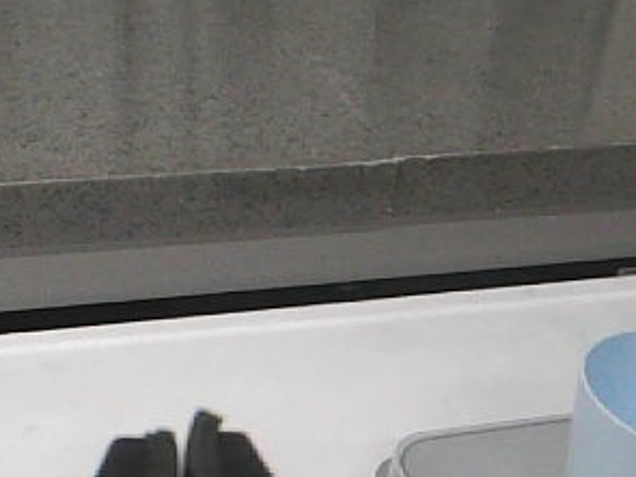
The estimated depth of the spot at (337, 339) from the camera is 61 centimetres.
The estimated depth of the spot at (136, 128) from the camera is 60 centimetres.
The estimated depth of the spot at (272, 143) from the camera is 60 centimetres.
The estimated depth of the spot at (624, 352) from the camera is 42 centimetres.
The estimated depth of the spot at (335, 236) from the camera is 62 centimetres.
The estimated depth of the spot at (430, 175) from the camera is 61 centimetres.
